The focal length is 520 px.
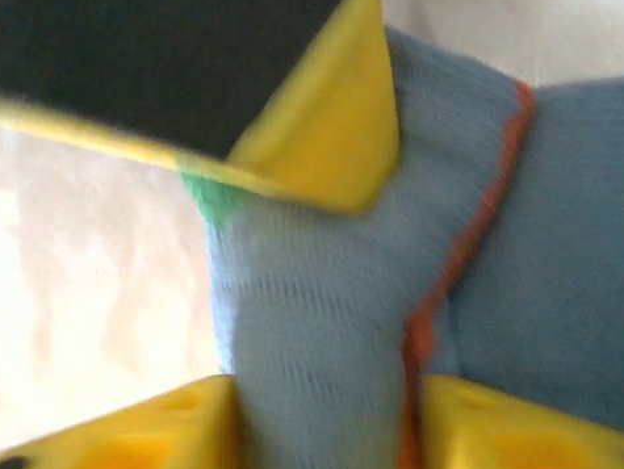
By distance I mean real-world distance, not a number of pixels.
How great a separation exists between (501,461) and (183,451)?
0.133 ft

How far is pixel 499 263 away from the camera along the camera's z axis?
0.343 ft

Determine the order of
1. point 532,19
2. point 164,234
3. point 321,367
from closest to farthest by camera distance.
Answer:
point 321,367, point 532,19, point 164,234

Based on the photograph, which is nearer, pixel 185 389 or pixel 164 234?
pixel 185 389

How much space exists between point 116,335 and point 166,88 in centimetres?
11.5

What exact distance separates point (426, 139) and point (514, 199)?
23 mm

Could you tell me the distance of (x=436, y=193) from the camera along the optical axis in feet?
0.322

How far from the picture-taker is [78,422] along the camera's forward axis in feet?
0.525

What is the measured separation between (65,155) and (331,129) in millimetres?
138

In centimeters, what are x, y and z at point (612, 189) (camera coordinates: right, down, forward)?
(5.8, -0.9, 9.8)

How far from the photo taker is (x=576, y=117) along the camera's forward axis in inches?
4.04

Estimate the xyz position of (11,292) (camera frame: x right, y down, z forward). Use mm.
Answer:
(-107, 20, 186)

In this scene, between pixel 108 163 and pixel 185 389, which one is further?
pixel 108 163

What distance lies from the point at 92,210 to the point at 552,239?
140 millimetres

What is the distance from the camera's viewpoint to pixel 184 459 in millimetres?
66

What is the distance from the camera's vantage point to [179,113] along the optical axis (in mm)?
63

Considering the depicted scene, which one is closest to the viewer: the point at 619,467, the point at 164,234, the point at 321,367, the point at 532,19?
the point at 619,467

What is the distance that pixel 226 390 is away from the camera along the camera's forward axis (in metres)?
0.087

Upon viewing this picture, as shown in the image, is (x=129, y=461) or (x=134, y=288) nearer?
(x=129, y=461)

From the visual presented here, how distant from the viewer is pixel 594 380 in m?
0.095

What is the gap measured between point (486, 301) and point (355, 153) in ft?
0.142

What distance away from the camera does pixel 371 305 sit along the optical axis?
0.090m

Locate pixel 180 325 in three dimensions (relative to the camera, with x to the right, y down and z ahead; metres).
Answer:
(-0.036, 0.025, 0.146)
